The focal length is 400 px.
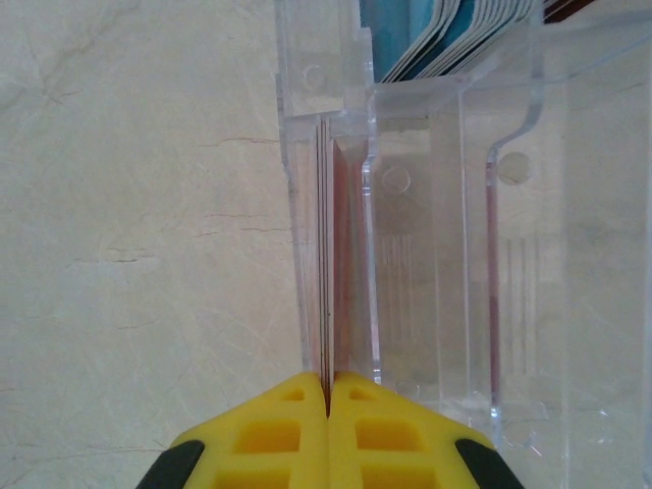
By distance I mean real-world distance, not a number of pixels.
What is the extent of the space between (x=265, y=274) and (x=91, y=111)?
91 millimetres

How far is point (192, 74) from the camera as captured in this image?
0.14 meters

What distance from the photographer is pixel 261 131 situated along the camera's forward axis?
140mm

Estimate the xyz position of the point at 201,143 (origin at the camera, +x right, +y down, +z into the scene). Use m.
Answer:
(-0.043, -0.037, 0.144)

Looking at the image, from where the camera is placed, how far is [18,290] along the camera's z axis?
16.6 cm

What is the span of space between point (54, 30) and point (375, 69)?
0.12 m

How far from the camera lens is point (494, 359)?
0.14 metres

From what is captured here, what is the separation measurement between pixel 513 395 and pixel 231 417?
10.8cm

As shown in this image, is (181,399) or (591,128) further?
(181,399)

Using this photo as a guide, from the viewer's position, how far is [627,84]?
0.12 m

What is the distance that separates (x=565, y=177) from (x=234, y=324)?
12.4 centimetres

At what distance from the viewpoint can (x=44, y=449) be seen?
17.4 cm

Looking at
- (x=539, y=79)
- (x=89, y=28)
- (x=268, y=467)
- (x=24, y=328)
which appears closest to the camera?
(x=268, y=467)

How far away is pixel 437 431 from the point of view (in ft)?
0.21

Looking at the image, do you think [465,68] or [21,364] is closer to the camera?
[465,68]

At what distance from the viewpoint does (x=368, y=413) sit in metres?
0.07

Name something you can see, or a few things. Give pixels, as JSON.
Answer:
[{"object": "clear plastic case", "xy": [428, 255]}]

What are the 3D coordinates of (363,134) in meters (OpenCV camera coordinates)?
(0.014, -0.037, 0.132)
